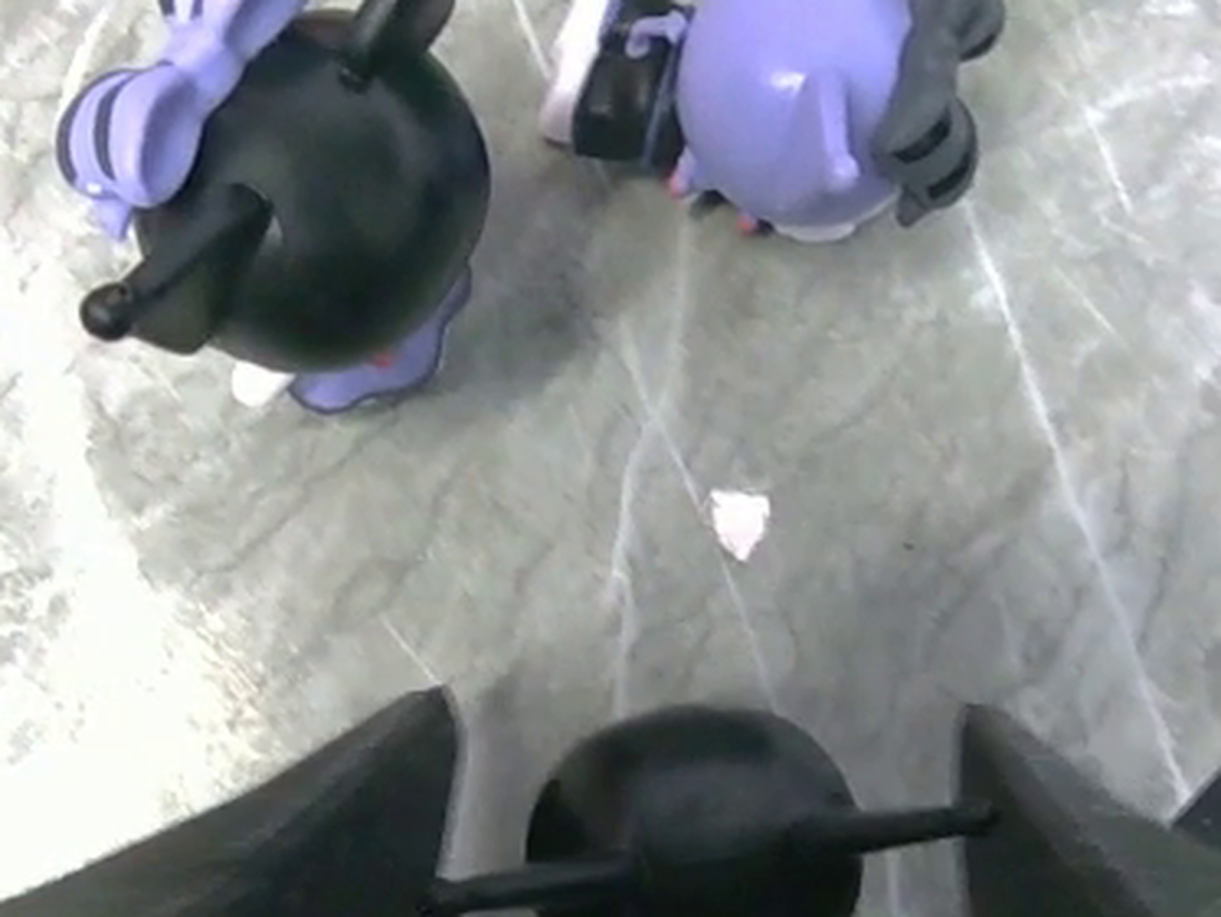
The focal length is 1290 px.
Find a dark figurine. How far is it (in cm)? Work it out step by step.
Pixel: (292, 162)
Edge pixels: (60, 129), (479, 129)
Apparent size = 479 - 60 = 419 px
Physical size ≈ 3.9 cm
Distance = focal length · physical size / apparent size = 1290 · 3.9 / 419 = 12.0 cm
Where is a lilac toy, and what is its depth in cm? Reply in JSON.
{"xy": [797, 96], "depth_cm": 14.6}
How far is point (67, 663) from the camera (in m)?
0.159
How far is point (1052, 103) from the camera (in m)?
0.190
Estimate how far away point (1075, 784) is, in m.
0.115
